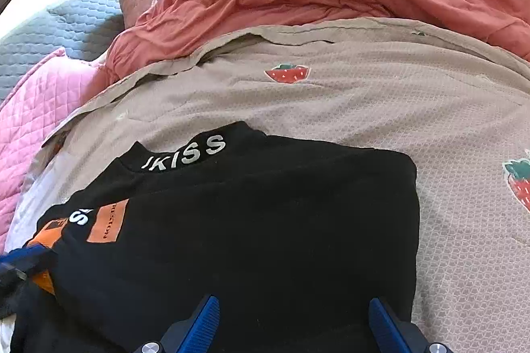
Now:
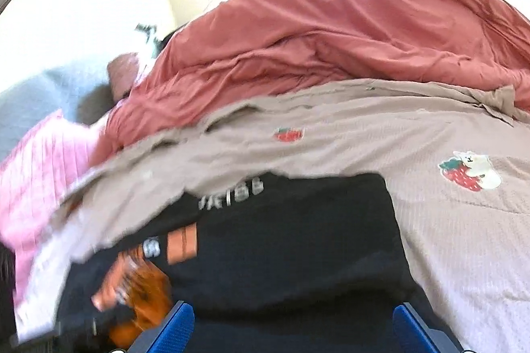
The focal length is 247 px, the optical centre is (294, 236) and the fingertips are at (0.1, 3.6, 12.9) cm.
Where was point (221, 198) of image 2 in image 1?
[167, 160]
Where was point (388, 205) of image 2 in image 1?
[412, 214]
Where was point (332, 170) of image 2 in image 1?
[334, 133]
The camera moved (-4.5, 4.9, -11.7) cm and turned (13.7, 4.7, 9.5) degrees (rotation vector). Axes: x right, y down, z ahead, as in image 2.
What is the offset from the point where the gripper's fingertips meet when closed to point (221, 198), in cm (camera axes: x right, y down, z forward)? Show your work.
Match in image 1: (167, 160)
Lens distortion: too large to triangulate
Depth by eye ≈ 32.4 cm
Right of the camera ≈ -10.0 cm
Down from the camera ≈ -5.3 cm
Offset = (right, down, depth) - fingertips = (-10.0, -5.3, 32.4) - (0.1, 3.6, 12.9) = (-10.1, -8.9, 19.5) cm
Between the fingers? no
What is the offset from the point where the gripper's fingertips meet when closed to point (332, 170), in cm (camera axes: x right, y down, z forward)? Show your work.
Match in image 1: (334, 133)
Lens distortion: small
With the camera's turn undone = (334, 133) rotated by (-13.7, -4.7, -9.5) degrees = (300, 194)
Parallax in x = 300 - 332 = -32 px
Pixels from centre = 300 - 294 = 6 px
Depth = (focal length × move right - pixels from centre × move ahead) / parallax = (247 × (-4.5) - 6 × (-11.7)) / (-32) = (-1111.5 - (-70.2)) / (-32) = -1041.3 / (-32) = 32.5 cm
Right of the camera ≈ 5.2 cm
Down from the camera ≈ -9.0 cm
Offset = (right, down, depth) - fingertips = (5.2, -9.0, 32.5) - (0.1, 3.6, 12.9) = (5.1, -12.6, 19.6) cm
Between the fingers? no
